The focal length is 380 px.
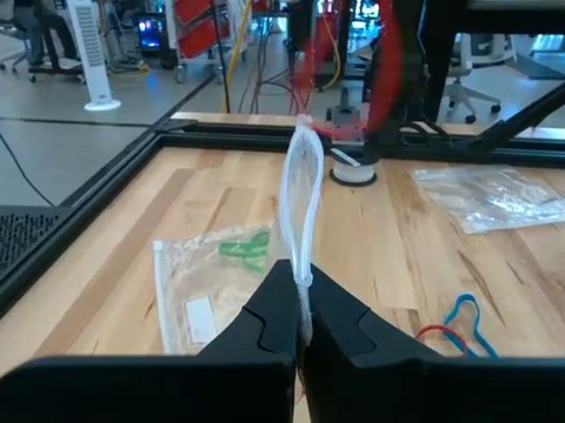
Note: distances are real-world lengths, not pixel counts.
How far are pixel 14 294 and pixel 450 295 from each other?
0.399m

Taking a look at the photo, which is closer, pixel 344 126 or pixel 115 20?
pixel 344 126

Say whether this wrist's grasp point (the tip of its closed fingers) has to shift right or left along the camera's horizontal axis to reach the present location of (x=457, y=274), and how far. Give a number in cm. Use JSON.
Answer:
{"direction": "right", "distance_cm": 16.7}

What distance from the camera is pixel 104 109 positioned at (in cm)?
305.0

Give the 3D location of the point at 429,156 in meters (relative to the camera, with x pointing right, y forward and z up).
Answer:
(0.223, 0.598, 0.084)

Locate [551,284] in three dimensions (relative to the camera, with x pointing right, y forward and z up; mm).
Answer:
(255, 373, -70)

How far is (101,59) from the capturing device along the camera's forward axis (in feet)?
9.332

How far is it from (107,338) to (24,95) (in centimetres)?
401.4

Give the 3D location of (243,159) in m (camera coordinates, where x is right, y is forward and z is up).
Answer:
(-0.063, 0.597, 0.082)

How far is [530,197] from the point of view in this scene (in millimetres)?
510

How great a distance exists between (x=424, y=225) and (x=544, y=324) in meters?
0.157

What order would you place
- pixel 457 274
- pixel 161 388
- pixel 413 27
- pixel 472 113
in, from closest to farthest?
1. pixel 161 388
2. pixel 457 274
3. pixel 413 27
4. pixel 472 113

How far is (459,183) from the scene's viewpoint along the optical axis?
21.17 inches

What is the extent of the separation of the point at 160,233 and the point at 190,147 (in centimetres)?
24.3

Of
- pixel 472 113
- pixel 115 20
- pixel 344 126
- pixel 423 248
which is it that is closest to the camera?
pixel 423 248

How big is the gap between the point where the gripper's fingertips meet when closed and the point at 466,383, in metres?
0.076

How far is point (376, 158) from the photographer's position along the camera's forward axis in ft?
1.791

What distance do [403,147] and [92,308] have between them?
19.02 inches

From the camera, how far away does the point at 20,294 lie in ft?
1.102

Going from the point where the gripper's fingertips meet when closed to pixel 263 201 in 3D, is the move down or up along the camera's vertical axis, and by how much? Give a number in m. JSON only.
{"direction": "up", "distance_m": 0.033}

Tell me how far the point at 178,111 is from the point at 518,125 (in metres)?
2.835

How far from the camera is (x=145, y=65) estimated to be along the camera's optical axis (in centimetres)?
384.6

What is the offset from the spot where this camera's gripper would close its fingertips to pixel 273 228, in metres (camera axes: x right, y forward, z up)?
(-0.015, 0.333, 0.000)

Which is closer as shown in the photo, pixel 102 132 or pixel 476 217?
pixel 476 217

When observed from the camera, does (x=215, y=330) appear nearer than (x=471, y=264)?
Yes

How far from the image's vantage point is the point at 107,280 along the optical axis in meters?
0.361

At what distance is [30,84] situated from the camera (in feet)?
12.135
